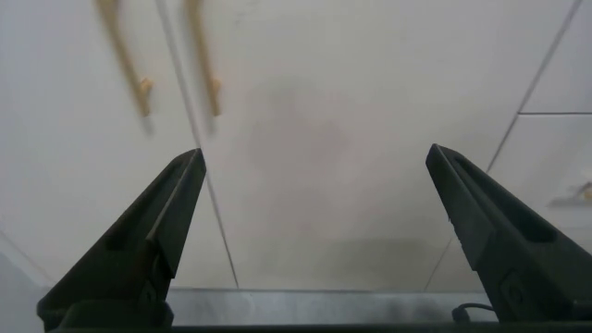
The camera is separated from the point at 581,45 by 30.3 cm.
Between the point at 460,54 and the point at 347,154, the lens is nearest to the point at 460,54.
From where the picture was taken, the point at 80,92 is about 34.7 cm away.
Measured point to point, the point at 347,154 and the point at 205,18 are 22.9 cm apart.
